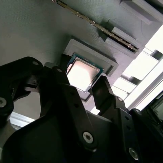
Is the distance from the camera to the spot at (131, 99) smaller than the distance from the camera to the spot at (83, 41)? no
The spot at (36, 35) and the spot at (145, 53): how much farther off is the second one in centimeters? 2.6 centimeters
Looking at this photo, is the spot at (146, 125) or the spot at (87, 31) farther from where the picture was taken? the spot at (87, 31)
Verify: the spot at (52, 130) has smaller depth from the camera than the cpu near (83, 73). yes
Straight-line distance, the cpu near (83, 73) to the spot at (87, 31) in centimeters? 4.3 centimeters
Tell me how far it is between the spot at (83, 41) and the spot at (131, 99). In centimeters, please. 11.3 centimeters
